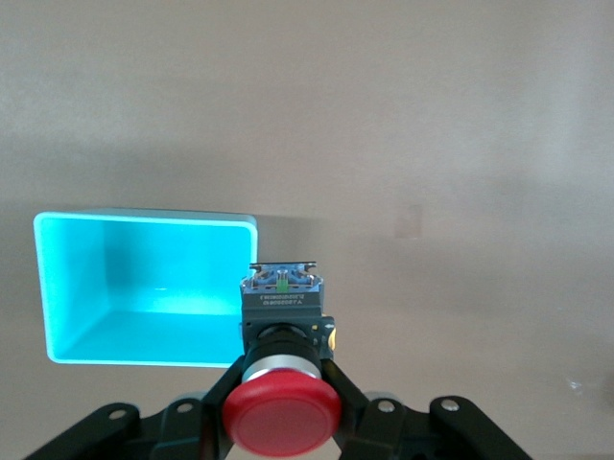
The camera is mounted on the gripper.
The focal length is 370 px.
Question: Tell me the depth offset from the spot at (x=103, y=422) to the spot at (x=586, y=161).
Answer: ~21.5 centimetres

Question: How far does the camera sit from the spot at (x=374, y=131)?
Answer: ~30.6 centimetres

Question: The spot at (x=69, y=139) — depth?
Answer: ~29.6 centimetres

Question: How far is the spot at (x=57, y=281) from me, looking through this camera?
Answer: ~25.9 centimetres

Question: Determine the distance from the spot at (x=374, y=131) to the spot at (x=57, y=281).
Answer: ~26.3 centimetres

